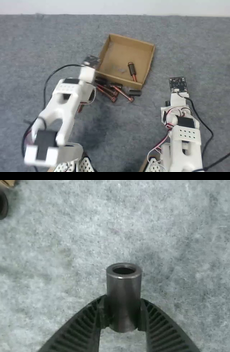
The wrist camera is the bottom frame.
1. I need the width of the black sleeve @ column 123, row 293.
Probably around 0.7 inches.
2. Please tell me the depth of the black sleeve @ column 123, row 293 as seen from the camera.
About 4.4 inches.
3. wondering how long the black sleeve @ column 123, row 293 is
It's 1.6 inches long.
